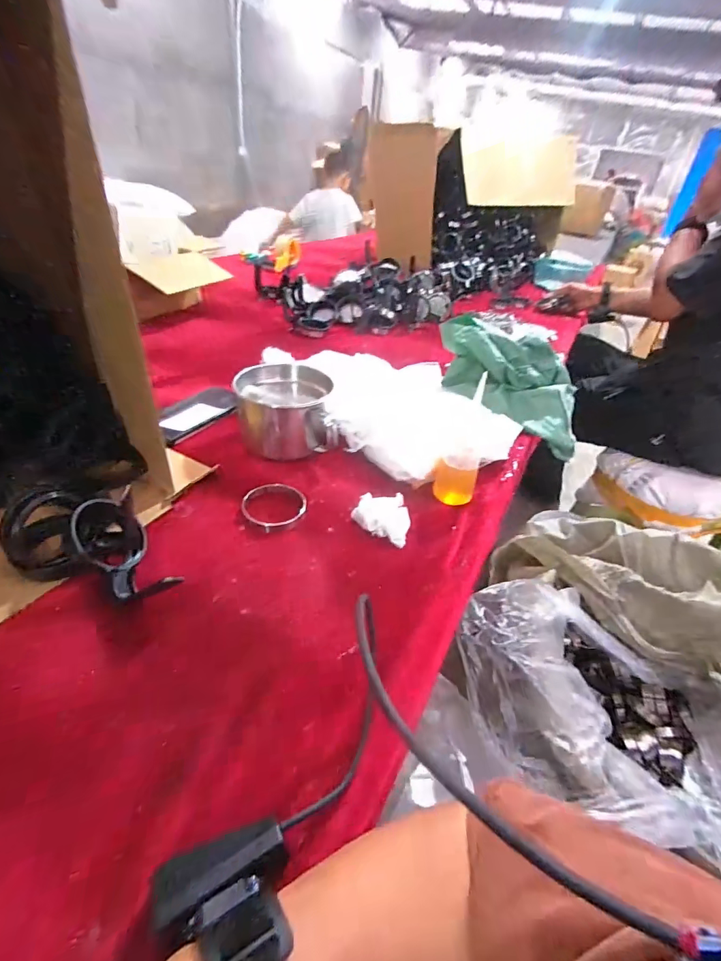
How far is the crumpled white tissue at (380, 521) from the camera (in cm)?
49.6
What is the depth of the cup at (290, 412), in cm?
57.7
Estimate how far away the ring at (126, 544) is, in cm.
40.0
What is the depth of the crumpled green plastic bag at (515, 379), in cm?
74.4
